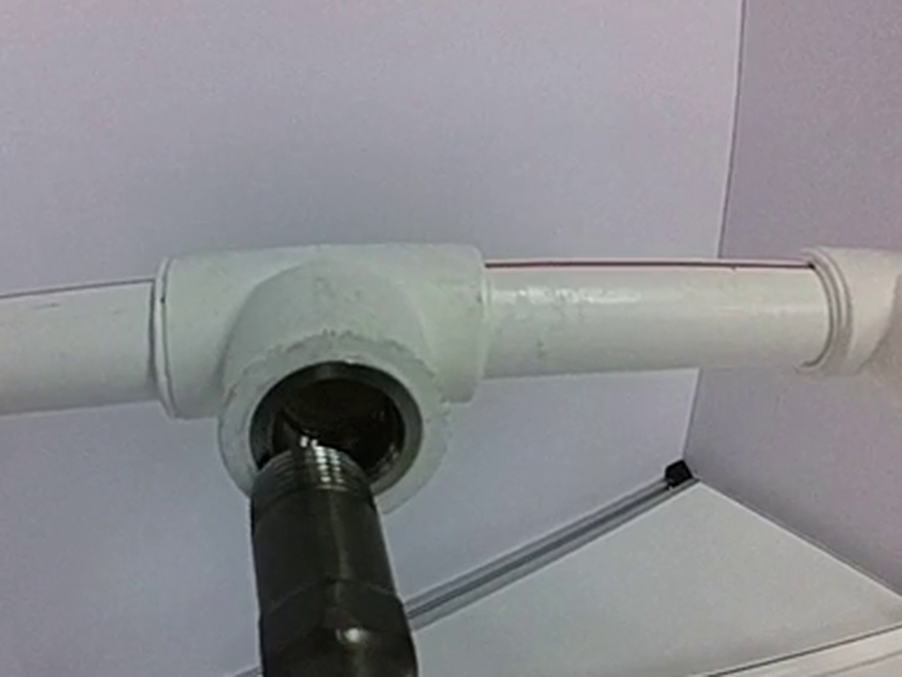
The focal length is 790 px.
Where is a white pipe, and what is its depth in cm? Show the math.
Position in the image: (559, 317)
Endpoints: (659, 264), (659, 368)
Span in the image = 368 - 264 = 104 px
Actual span ≈ 2.2 cm
Distance = focal length * actual span / span in the image = 790 * 2.2 / 104 = 16.7 cm
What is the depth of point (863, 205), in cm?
61.6
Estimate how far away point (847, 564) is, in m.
0.700
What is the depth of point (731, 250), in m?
0.751
